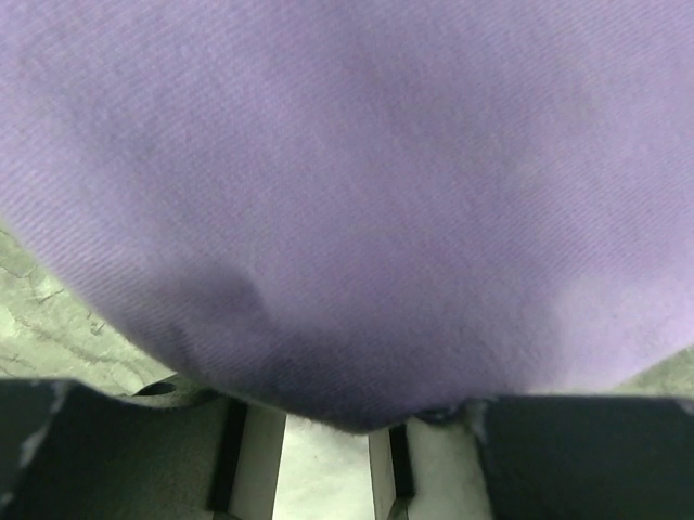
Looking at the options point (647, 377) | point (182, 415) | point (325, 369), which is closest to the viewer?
point (182, 415)

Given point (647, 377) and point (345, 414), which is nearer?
point (345, 414)

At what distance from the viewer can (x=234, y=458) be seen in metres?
0.066

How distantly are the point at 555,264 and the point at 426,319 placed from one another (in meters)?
0.023

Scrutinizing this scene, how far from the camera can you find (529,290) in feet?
0.223

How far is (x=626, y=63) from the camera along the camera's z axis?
0.064 meters

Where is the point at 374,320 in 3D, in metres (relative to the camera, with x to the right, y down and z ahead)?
(0.005, 0.009, 0.066)

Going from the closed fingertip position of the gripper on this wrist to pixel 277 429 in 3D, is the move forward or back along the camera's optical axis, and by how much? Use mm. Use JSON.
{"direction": "back", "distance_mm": 47}

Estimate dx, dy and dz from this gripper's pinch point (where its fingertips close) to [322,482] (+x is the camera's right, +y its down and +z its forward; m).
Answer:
(-0.003, 0.071, 0.020)

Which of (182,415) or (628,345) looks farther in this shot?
(628,345)

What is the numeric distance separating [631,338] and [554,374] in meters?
0.016

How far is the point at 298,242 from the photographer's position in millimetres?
62

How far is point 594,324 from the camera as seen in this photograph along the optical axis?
0.071m

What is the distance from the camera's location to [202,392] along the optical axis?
0.233ft

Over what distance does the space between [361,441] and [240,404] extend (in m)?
0.109

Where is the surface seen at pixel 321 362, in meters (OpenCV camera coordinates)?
(-0.004, 0.015, 0.066)

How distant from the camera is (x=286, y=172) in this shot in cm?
6.1

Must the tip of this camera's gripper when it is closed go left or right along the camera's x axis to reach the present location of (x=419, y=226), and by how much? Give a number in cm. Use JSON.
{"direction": "right", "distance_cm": 1.7}

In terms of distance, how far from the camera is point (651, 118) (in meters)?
0.066

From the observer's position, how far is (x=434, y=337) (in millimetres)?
67

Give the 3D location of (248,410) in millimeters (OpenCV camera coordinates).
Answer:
(-17, 26, 75)

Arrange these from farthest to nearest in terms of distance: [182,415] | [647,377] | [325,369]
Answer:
[647,377]
[325,369]
[182,415]

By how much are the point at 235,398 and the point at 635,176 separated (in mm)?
73

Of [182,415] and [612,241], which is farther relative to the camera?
[612,241]

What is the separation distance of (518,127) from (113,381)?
0.518 ft

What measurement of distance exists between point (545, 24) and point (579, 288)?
0.135 feet

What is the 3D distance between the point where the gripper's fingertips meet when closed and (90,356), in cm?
8.8
